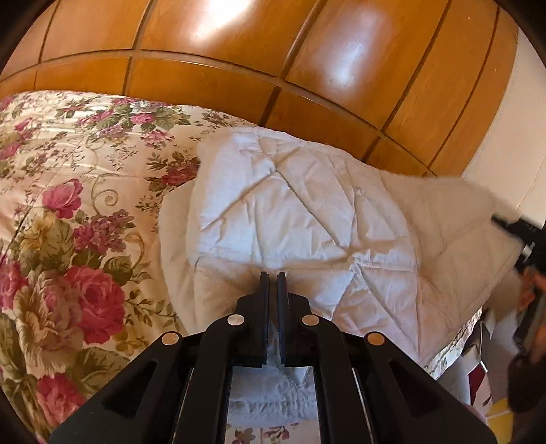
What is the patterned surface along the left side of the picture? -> It is a fabric covering with a pink and red floral print.
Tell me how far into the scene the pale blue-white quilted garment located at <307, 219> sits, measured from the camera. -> I'd say 170 mm.
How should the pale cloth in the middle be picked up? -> Pinch a fold and lift gently.
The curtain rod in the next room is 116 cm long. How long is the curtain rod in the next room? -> 116 cm
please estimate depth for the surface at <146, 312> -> 120 mm.
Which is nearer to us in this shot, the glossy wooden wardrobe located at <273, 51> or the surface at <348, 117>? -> The nearer one is the glossy wooden wardrobe located at <273, 51>.
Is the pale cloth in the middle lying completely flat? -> No, it is bunched and folded.
